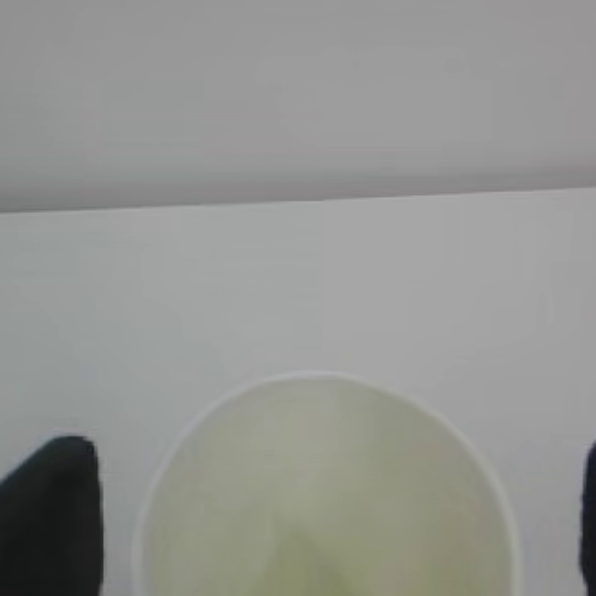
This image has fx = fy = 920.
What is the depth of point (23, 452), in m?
0.361
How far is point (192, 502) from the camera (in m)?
0.218
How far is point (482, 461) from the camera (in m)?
0.211
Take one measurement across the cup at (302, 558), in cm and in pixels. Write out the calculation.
Physical span ≈ 8.0 cm
Opposite edges: (134, 558), (519, 558)
Apparent span = 519 - 134 = 385 px
